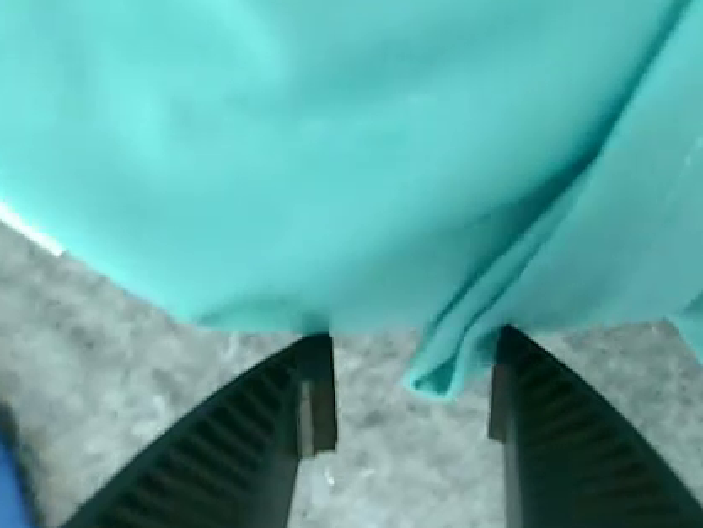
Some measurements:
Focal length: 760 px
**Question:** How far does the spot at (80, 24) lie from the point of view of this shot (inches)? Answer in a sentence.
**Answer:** The spot at (80, 24) has a depth from the camera of 4.3 in.

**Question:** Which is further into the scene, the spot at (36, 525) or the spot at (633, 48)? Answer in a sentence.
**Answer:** Out of the spot at (36, 525) and the spot at (633, 48), the one further from the camera is the spot at (36, 525).

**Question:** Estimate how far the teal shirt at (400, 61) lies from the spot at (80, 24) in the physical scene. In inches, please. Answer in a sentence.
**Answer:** The segment joining the spot at (80, 24) and the teal shirt at (400, 61) has a length of 1.8 in.

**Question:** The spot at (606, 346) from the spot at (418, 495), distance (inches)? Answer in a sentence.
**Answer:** From the spot at (606, 346) to the spot at (418, 495) it is 2.1 in.

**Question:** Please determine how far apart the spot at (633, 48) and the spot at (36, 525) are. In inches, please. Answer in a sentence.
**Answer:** A straight line from the spot at (633, 48) to the spot at (36, 525) would be 6.0 in long.

